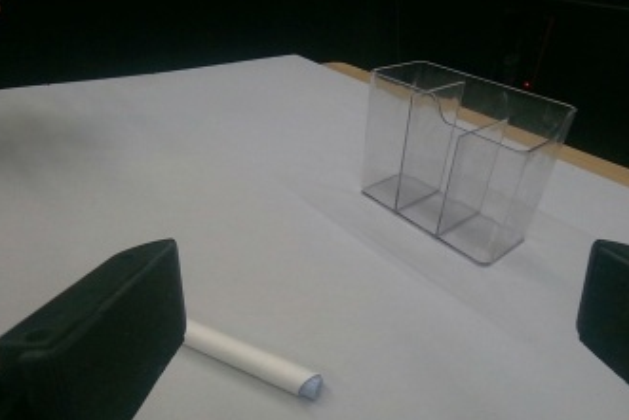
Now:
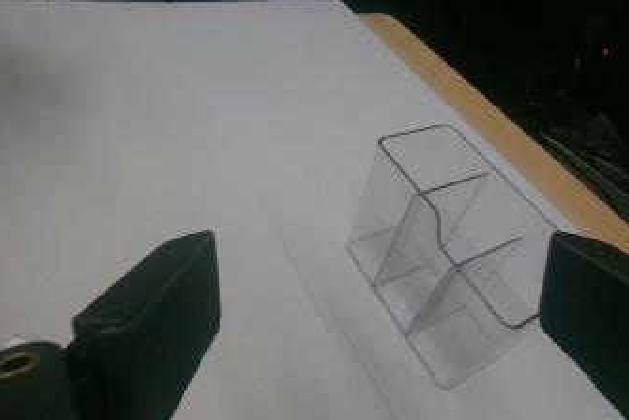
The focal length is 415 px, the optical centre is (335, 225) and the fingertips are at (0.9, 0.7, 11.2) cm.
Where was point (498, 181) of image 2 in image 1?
[476, 82]
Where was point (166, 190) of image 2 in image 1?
[191, 183]
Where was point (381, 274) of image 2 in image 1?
[398, 203]
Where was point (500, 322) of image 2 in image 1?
[515, 152]
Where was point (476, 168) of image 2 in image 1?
[455, 79]
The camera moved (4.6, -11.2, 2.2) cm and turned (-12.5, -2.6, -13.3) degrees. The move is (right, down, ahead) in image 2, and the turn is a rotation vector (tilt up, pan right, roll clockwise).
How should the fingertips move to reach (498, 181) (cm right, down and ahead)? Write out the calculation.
In image 1: (476, 82)
Lens distortion: small
Corrected for the turn = (476, 82) rotated by (12.5, 2.6, 13.3) degrees = (557, 13)
Shift in y = 13 - 181 = -168 px
Pixels from centre = 13 - 225 = -212 px
Depth = (focal length * move down - pixels from centre * move ahead) / shift = (415 * (-11.2) - (-212) * 2.2) / (-168) = (-4648 - (-466.4)) / (-168) = -4181.6 / (-168) = 24.9 cm
Right of the camera = (x - centre x) * depth / focal length = (498 - 335) * 24.9 / 415 = 9.8 cm
Down from the camera = (y - centre y) * depth / focal length = (181 - 225) * 24.9 / 415 = -2.6 cm
From the fingertips = (right, down, depth) - fingertips = (9.8, -2.6, 24.9) - (0.9, 0.7, 11.2) = (8.9, -3.3, 13.7) cm
Would the fingertips close on that exact spot? no
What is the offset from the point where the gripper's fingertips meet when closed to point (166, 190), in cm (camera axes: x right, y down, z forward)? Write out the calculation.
In image 1: (191, 183)
Lens distortion: small
Corrected for the turn = (191, 183) rotated by (12.5, 2.6, 13.3) degrees = (229, 58)
Shift in y = 58 - 190 = -132 px
Pixels from centre = 58 - 225 = -167 px
Depth = (focal length * move down - pixels from centre * move ahead) / shift = (415 * (-11.2) - (-167) * 2.2) / (-132) = (-4648 - (-367.4)) / (-132) = -4280.6 / (-132) = 32.4 cm
Right of the camera = (x - centre x) * depth / focal length = (166 - 335) * 32.4 / 415 = -13.2 cm
Down from the camera = (y - centre y) * depth / focal length = (190 - 225) * 32.4 / 415 = -2.7 cm
From the fingertips = (right, down, depth) - fingertips = (-13.2, -2.7, 32.4) - (0.9, 0.7, 11.2) = (-14.1, -3.4, 21.2) cm
Would the fingertips close on that exact spot? no
